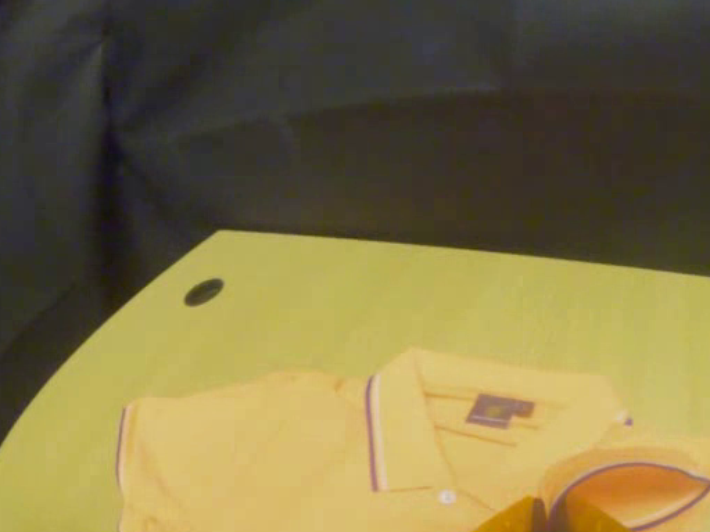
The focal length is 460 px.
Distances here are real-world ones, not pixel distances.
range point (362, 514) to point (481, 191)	39.7cm
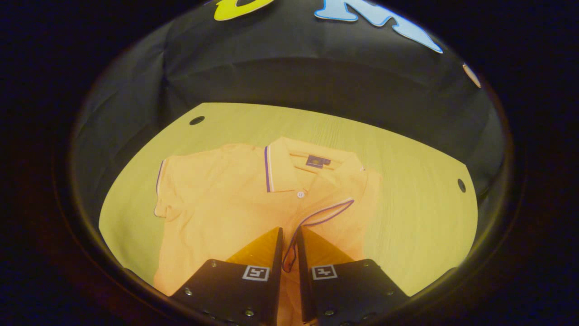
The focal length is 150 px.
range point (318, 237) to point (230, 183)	16.2cm
